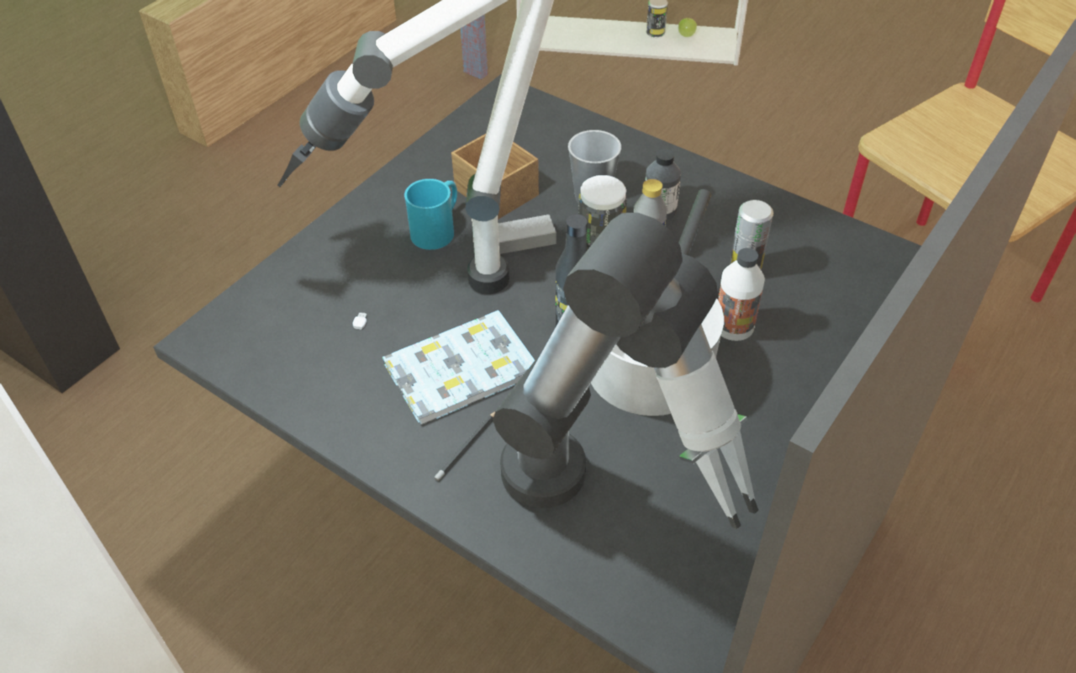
Guess how far the mug at <434, 219> is from the lens. (Unit: metres) Digits only.

1.71

Compute the depth of the cup at <593, 151> in camera coordinates. (Unit: metres) Digits only.

1.82

Can you tell me whether the surface at <431, 40> or the block at <526, 234> is closer to the camera?

surface at <431, 40>

distance from camera to the book at <458, 367> in metres? Digits only.

1.56

